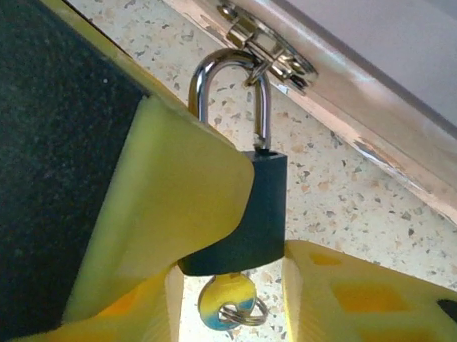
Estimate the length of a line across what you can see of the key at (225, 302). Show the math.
True size ≈ 1.5 cm
Edge pixels: (197, 307), (257, 297)
Size in the image = √((257 − 197)² + (307 − 297)²) = 61 px
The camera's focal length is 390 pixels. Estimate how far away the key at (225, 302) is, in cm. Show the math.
Distance = focal length × true size ÷ size in the image = 390 × 1.5 ÷ 61 = 9.6 cm
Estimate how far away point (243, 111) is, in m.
0.147
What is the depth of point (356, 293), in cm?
7.2
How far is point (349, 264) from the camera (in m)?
0.076
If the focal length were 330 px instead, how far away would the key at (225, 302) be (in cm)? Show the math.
Distance = focal length × true size ÷ size in the image = 330 × 1.5 ÷ 61 = 8.1 cm
